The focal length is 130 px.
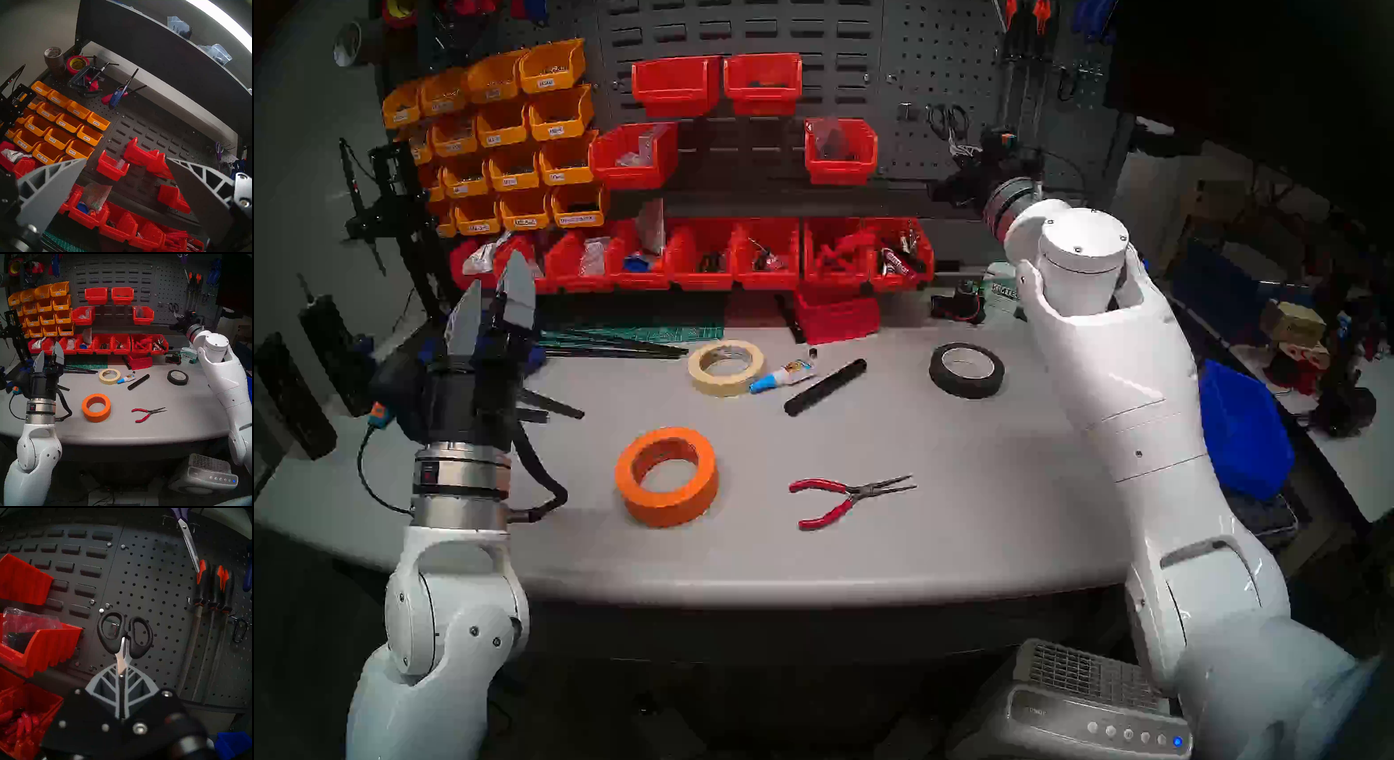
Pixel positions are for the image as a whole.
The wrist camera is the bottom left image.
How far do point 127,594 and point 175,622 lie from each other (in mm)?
126

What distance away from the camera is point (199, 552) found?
0.276 metres

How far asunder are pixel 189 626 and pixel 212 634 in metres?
0.058

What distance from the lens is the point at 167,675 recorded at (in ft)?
0.924

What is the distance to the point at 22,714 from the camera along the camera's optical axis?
0.595 ft

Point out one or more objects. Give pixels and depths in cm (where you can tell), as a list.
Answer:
- metal hook [114,624]
- scissors [124,636]: 13.7 cm
- pegboard [155,594]: 28.3 cm

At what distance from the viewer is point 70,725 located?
5.2cm

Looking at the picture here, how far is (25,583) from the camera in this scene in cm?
21.3

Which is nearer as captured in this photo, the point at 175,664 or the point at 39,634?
the point at 39,634

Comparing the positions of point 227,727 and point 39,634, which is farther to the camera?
point 227,727

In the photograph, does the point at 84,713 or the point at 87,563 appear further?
the point at 87,563

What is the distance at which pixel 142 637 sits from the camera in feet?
0.932

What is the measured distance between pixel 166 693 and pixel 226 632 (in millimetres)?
289

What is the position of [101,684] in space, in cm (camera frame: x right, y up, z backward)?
(-1.9, -3.9, -9.2)

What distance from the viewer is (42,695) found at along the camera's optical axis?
0.868 ft

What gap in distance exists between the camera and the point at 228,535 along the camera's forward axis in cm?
26.9

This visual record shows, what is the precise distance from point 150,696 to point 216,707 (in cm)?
32.8

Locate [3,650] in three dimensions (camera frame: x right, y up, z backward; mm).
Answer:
(-161, -21, -136)
